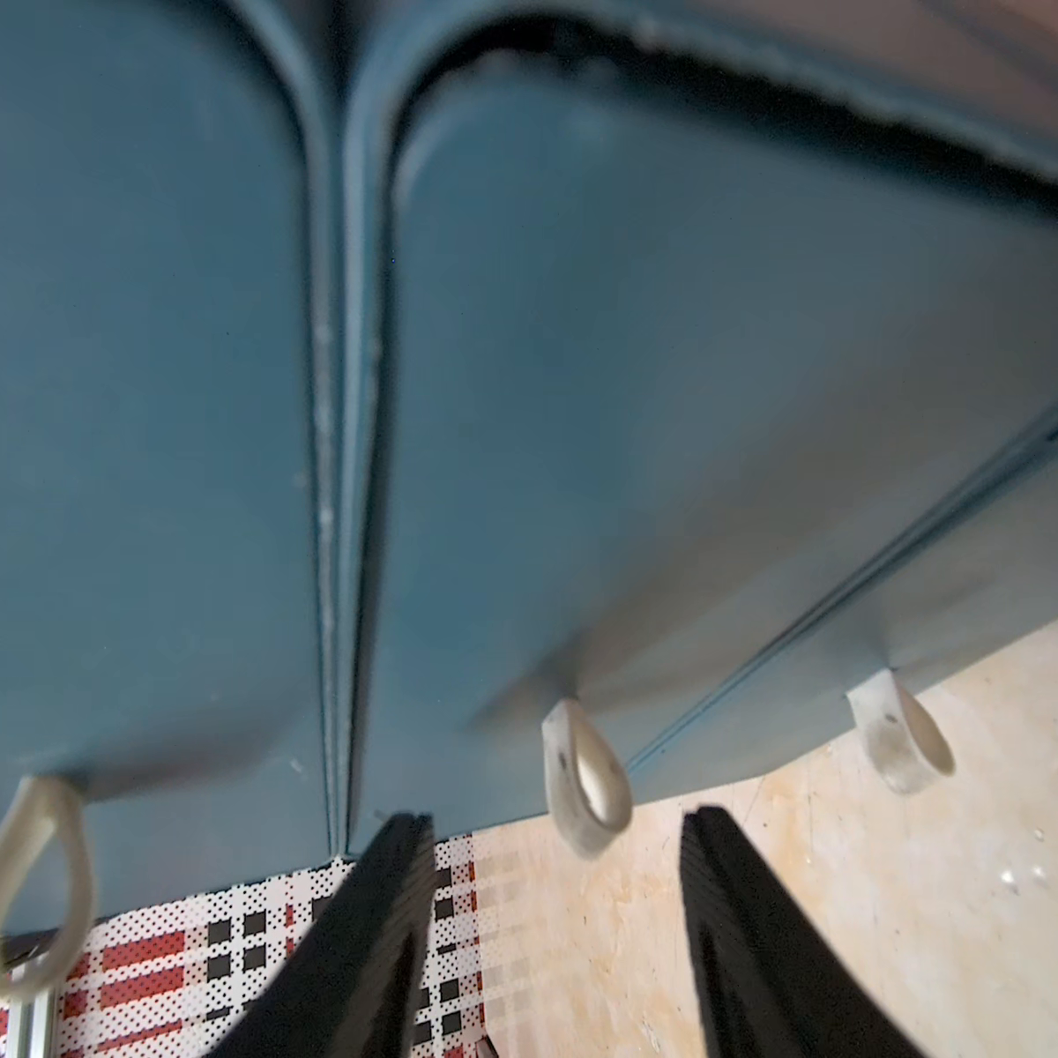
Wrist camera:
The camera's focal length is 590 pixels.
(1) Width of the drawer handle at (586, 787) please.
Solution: 14 millimeters
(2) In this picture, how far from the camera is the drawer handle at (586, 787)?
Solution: 98 millimeters
